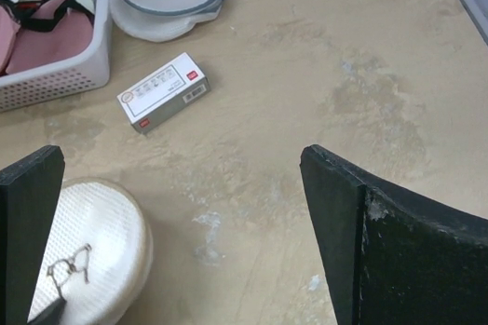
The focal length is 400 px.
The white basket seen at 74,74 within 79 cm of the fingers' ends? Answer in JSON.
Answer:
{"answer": true}
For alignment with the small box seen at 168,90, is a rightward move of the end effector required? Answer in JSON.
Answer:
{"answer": false}
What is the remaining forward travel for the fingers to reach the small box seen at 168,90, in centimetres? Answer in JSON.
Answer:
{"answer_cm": 26.2}
